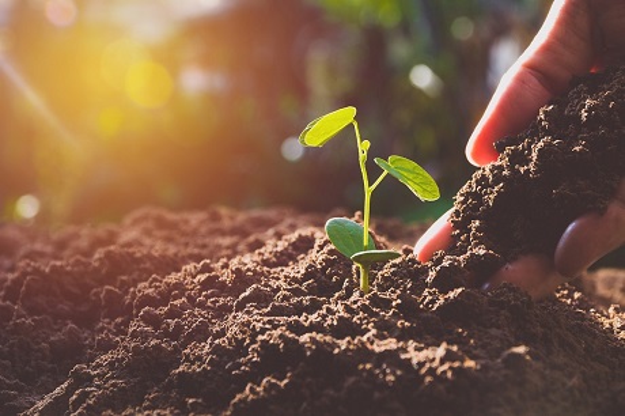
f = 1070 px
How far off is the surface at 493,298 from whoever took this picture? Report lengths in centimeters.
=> The camera is 35 centimeters from the surface at 493,298.
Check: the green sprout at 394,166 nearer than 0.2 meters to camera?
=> Nope.
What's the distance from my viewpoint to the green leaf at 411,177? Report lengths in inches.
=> Close to 15 inches.
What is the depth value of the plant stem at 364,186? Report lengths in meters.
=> Its depth is about 0.38 meters.
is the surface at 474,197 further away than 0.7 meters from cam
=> Nope.
